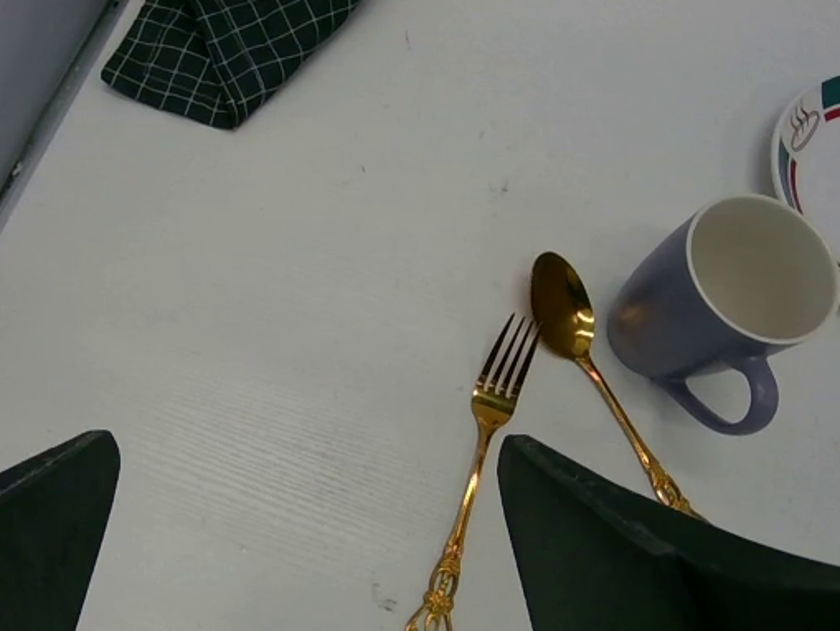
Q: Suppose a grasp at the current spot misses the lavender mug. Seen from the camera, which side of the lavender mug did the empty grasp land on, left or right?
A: left
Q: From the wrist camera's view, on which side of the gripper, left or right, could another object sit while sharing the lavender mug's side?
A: right
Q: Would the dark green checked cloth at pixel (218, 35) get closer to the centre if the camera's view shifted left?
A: yes
